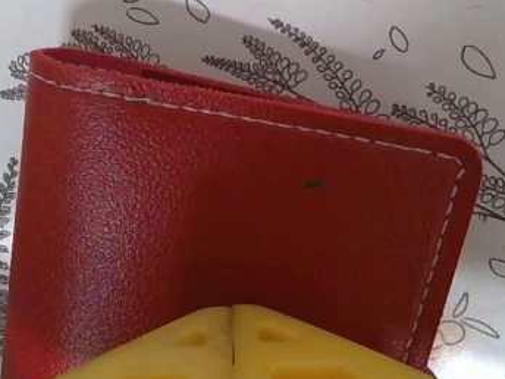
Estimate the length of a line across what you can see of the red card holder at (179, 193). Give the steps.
Actual span ≈ 7.3 cm
Opposite edges: (15, 226), (454, 267)
Apparent span = √((454 − 15)² + (267 − 226)²) = 441 px
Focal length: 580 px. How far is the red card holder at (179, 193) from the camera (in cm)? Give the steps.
Depth = focal length × actual span / apparent span = 580 × 7.3 / 441 = 9.6 cm
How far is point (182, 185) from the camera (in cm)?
8.8
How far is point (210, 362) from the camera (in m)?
0.07
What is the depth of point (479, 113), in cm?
9.5
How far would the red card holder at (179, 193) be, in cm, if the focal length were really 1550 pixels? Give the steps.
Depth = focal length × actual span / apparent span = 1550 × 7.3 / 441 = 25.7 cm
